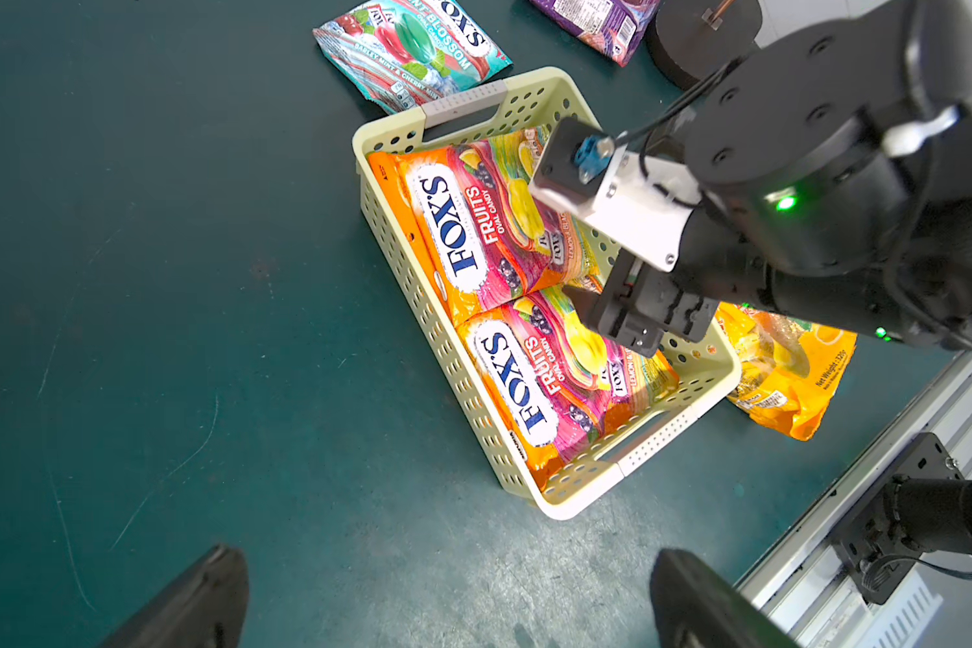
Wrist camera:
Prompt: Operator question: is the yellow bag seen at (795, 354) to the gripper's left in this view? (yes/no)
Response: No.

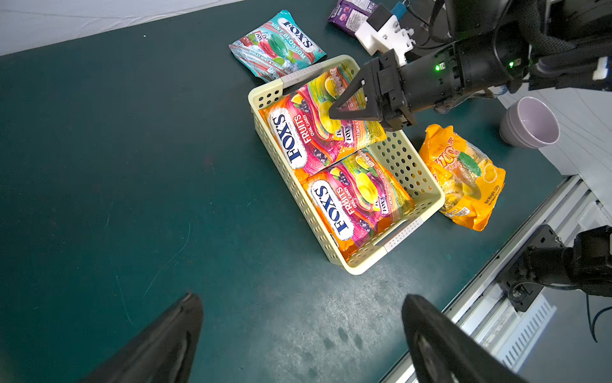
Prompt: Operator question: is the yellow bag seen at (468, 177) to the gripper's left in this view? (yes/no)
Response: No.

